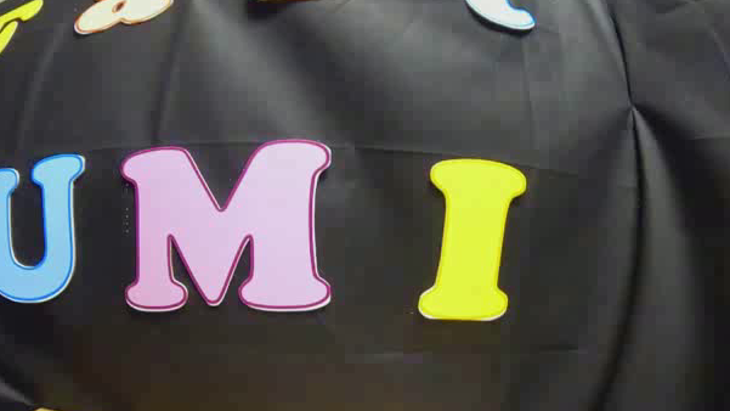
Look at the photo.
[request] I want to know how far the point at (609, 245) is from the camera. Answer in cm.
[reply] 59.4 cm.
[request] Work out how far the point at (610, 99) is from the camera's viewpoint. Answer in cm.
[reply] 60.5 cm.
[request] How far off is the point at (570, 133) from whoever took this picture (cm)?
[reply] 59.7 cm.
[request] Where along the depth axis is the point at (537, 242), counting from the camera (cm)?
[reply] 58.7 cm.
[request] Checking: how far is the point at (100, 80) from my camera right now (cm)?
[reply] 51.9 cm.
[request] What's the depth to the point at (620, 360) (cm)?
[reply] 54.9 cm.
